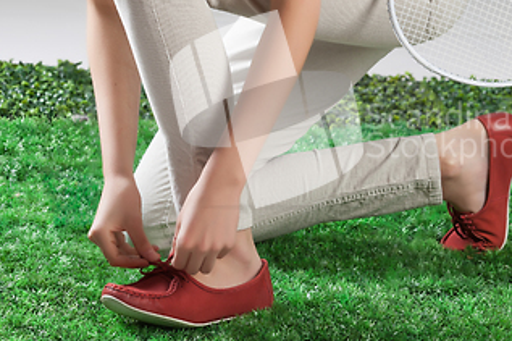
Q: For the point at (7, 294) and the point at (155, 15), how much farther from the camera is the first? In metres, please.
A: 0.23
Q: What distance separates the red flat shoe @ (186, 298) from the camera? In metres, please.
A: 1.41
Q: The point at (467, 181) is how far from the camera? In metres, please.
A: 1.68
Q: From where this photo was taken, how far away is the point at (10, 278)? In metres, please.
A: 1.54
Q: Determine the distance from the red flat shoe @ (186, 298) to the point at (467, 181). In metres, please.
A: 0.48
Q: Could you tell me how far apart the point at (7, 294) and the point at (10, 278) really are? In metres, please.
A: 0.05
